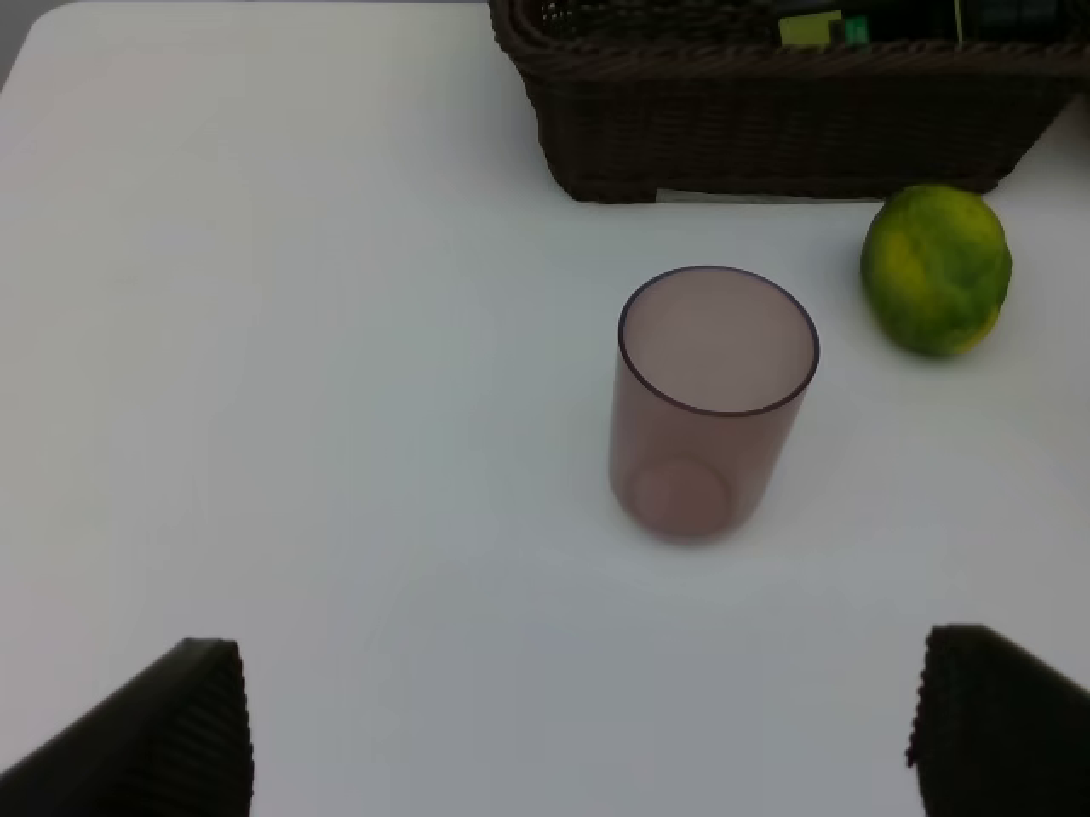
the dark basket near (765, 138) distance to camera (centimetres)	48.7
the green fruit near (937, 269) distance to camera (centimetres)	43.0
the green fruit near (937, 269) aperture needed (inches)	2.5
